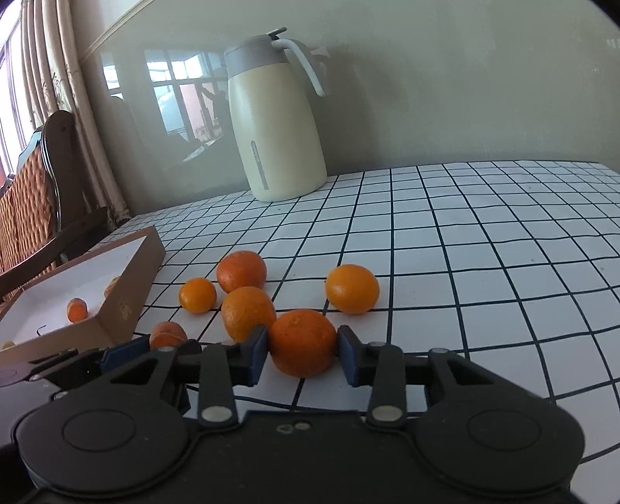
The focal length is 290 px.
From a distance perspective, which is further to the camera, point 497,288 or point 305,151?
point 305,151

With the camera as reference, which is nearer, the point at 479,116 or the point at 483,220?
the point at 483,220

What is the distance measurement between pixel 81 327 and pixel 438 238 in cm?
32.5

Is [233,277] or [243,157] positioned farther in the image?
[243,157]

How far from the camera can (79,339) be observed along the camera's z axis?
0.19m

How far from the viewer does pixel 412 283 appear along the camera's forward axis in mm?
204

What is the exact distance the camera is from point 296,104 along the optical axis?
384 mm

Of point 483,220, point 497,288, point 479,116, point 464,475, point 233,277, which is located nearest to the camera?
point 464,475

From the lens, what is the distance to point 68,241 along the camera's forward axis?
0.54 metres

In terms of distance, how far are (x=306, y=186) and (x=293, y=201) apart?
31 mm

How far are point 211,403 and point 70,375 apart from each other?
0.457 ft

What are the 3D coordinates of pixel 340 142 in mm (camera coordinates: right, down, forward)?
(68, -224, 498)

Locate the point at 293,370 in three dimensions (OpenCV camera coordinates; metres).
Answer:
(-0.005, 0.050, 0.129)

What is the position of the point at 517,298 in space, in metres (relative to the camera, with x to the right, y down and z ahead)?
(0.146, 0.024, 0.158)

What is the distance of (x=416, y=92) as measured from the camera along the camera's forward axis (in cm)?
41.0

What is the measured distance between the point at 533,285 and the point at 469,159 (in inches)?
14.64

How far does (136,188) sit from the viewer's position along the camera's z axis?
27.13 inches

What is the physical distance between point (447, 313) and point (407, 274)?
53 millimetres

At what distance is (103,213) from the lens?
0.66m

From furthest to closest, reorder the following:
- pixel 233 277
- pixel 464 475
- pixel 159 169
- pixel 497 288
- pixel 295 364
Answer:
pixel 159 169, pixel 233 277, pixel 497 288, pixel 295 364, pixel 464 475

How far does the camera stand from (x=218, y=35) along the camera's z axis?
0.43 meters

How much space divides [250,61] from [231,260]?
313 millimetres

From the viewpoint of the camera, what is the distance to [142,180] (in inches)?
26.44
